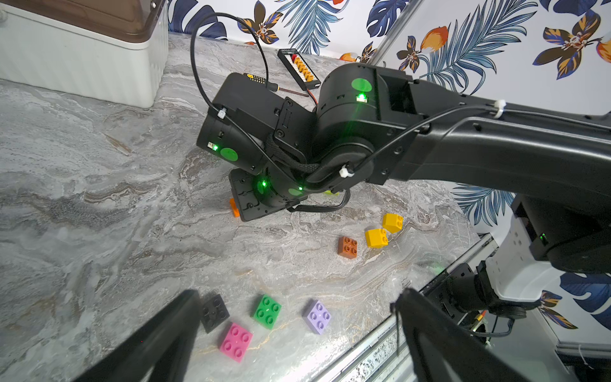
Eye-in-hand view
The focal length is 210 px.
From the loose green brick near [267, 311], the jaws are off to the right as seen in the photo.
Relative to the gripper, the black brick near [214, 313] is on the left.
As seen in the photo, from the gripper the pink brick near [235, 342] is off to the left.
